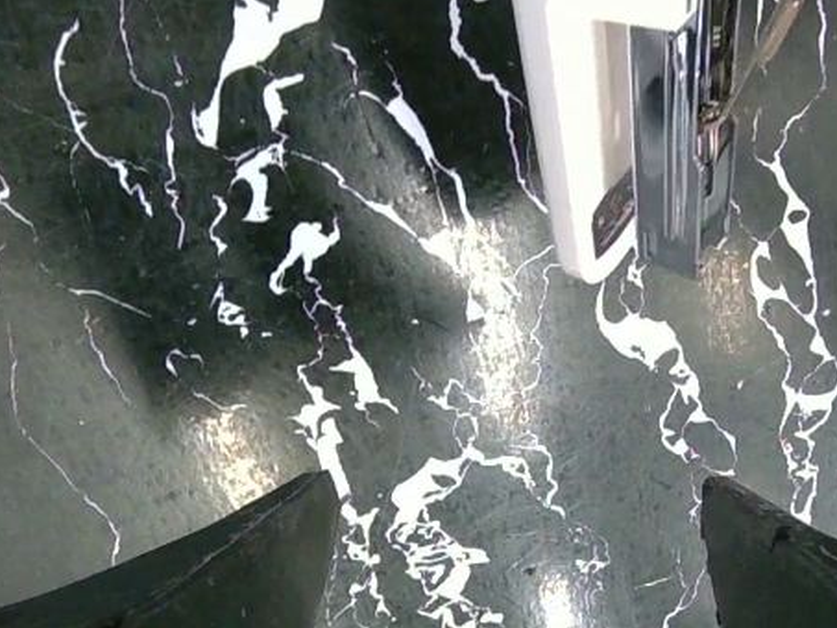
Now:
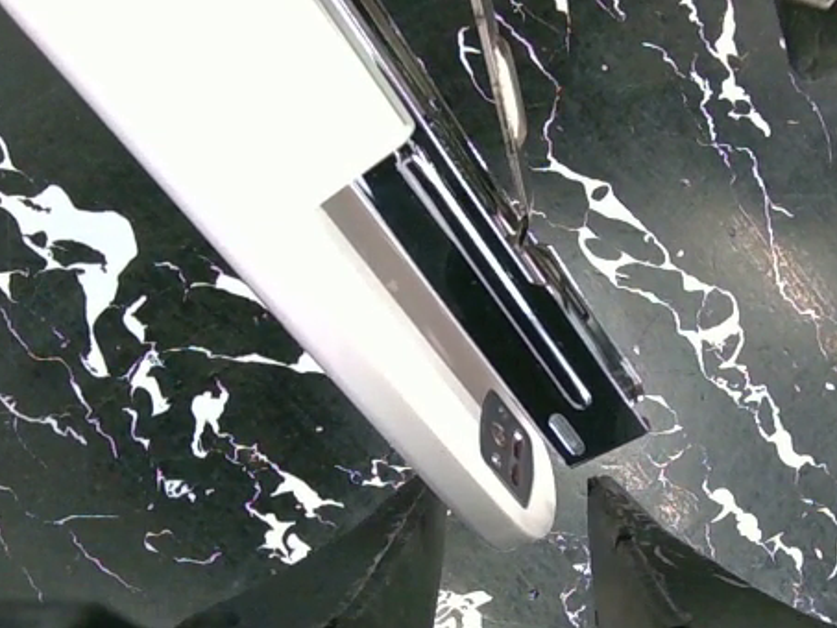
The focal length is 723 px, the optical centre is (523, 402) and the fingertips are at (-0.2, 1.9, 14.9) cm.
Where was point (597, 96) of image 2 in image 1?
out of view
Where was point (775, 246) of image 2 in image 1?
out of view
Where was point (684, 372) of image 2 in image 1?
[765, 425]
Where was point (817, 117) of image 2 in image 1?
out of view
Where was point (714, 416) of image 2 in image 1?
[764, 476]
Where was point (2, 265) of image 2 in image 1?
out of view
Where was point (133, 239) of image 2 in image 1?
out of view
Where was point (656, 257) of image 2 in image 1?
[805, 306]
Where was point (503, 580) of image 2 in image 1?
[507, 549]
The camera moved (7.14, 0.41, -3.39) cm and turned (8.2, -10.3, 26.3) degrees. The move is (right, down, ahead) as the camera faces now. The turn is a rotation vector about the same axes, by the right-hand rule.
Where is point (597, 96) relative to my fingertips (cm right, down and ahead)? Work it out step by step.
In image 1: out of view, so can't triangulate
Depth ≈ 25.3 cm
Right of the camera = (x − centre x) × depth ÷ focal length = (597 − 523) × 25.3 ÷ 723 = 2.6 cm
Down from the camera = (y − centre y) × depth ÷ focal length = (96 − 402) × 25.3 ÷ 723 = -10.7 cm
From the fingertips = (right, down, depth) − fingertips = (2.6, -10.7, 25.3) − (-0.2, 1.9, 14.9) = (2.8, -12.6, 10.4) cm
Between the fingers? no
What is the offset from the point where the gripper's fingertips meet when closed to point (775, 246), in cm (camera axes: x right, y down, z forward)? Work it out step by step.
In image 1: out of view, so can't triangulate
Depth ≈ 27.7 cm
Right of the camera = (x − centre x) × depth ÷ focal length = (775 − 523) × 27.7 ÷ 723 = 9.7 cm
Down from the camera = (y − centre y) × depth ÷ focal length = (246 − 402) × 27.7 ÷ 723 = -6.0 cm
From the fingertips = (right, down, depth) − fingertips = (9.7, -6.0, 27.7) − (-0.2, 1.9, 14.9) = (9.9, -7.9, 12.8) cm
Between the fingers? no
